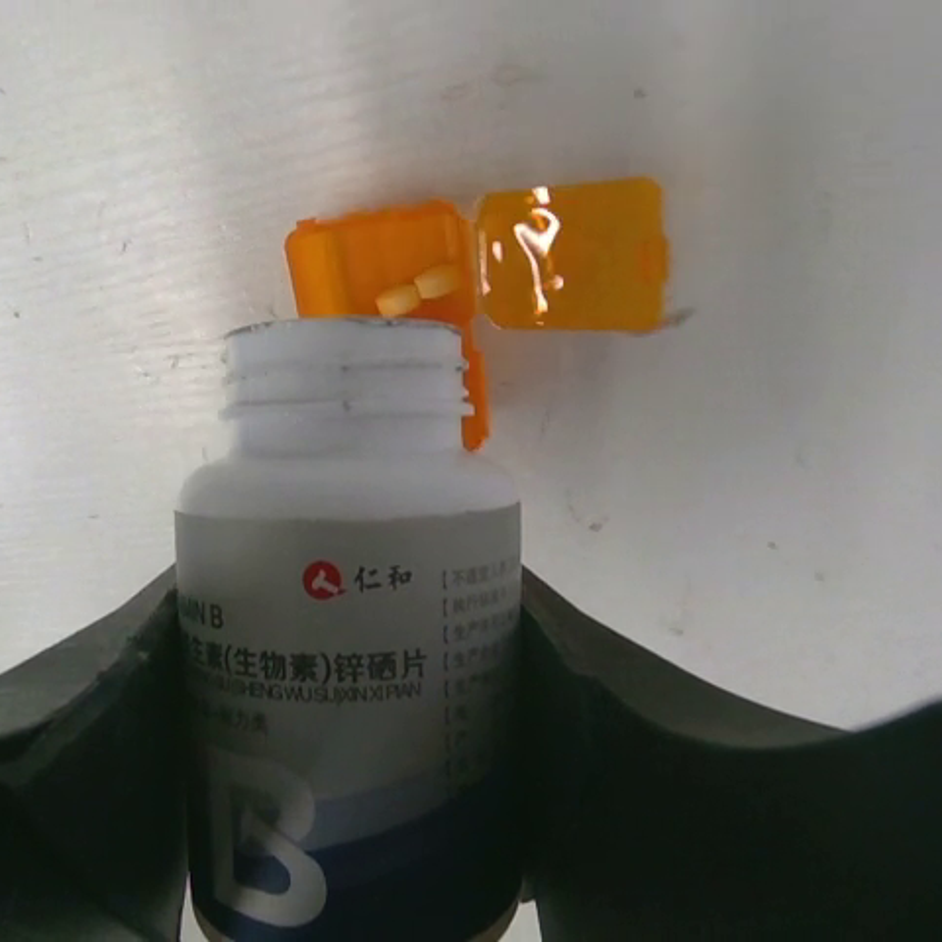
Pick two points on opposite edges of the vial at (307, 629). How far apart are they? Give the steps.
Actual span ≈ 4.5 cm
Edges: (183, 629), (515, 629)
Span in pixels = 515 - 183 = 332 px
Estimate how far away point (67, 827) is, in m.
0.07
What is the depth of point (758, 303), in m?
0.18
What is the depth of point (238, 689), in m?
0.10
